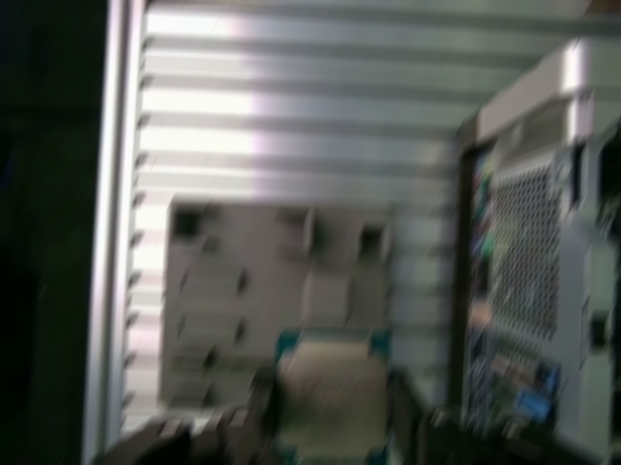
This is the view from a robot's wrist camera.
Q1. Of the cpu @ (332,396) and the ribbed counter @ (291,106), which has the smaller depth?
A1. the cpu

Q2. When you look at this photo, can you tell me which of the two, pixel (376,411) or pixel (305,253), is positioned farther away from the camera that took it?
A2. pixel (305,253)

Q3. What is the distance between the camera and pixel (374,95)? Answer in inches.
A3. ~15.3 inches

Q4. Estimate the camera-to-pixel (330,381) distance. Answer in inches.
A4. ~5.8 inches

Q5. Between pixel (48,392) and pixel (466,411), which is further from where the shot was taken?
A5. pixel (48,392)

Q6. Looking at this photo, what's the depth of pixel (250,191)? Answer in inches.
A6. ~15.2 inches

